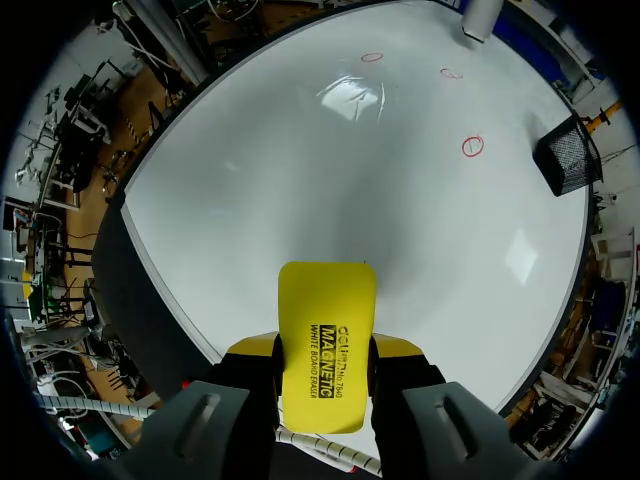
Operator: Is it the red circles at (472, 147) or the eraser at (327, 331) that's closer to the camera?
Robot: The eraser
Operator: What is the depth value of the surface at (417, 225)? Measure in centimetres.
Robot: 16.5 centimetres
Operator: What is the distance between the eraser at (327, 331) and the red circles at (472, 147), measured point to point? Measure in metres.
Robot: 0.225 metres
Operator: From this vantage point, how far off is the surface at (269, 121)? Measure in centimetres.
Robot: 18.5 centimetres
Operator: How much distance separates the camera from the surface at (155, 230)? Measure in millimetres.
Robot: 187 millimetres
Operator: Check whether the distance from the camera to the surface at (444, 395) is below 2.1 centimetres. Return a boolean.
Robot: False
